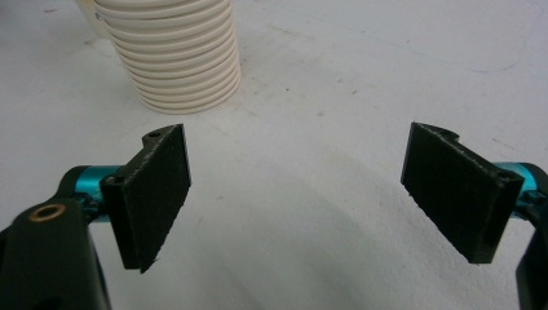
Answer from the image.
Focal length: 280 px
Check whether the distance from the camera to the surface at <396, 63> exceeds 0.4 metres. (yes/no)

No

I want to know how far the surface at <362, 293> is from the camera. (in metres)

The depth is 0.106 metres.

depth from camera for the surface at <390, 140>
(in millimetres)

Its depth is about 159 millimetres.

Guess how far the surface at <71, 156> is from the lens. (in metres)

That's 0.154 metres.

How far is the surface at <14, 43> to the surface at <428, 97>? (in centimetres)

Around 33.1 centimetres, point to point.

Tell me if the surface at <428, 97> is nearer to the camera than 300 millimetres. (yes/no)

Yes

